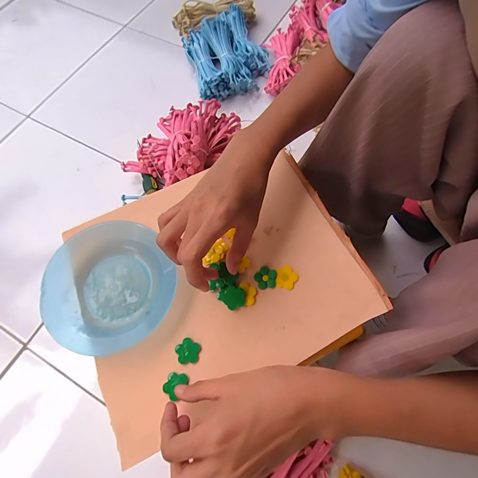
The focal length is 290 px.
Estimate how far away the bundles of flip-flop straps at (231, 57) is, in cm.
74.5
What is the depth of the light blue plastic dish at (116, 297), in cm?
29.1
